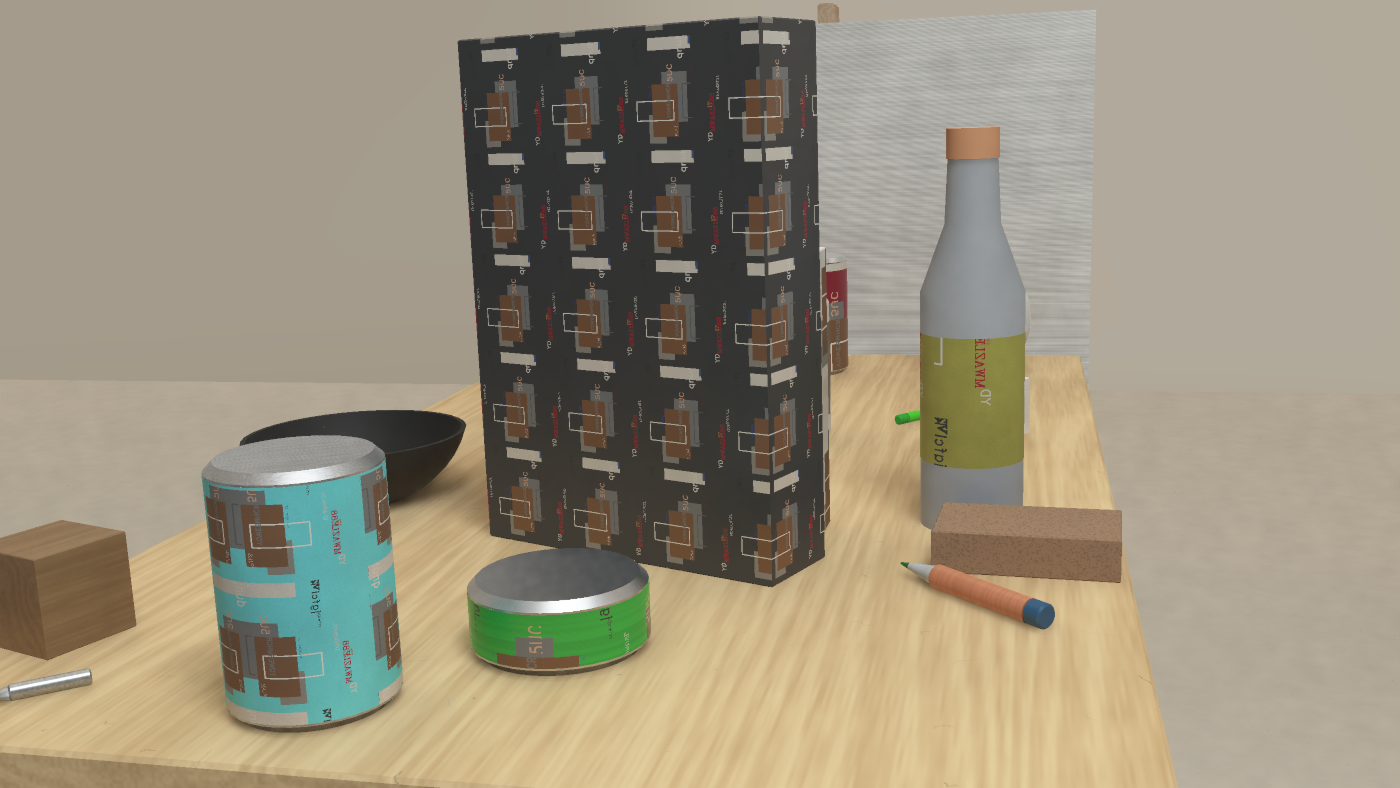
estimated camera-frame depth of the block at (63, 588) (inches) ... 26.1
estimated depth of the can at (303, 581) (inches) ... 21.8
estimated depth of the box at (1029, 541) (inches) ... 28.4
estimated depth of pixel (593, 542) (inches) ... 31.0
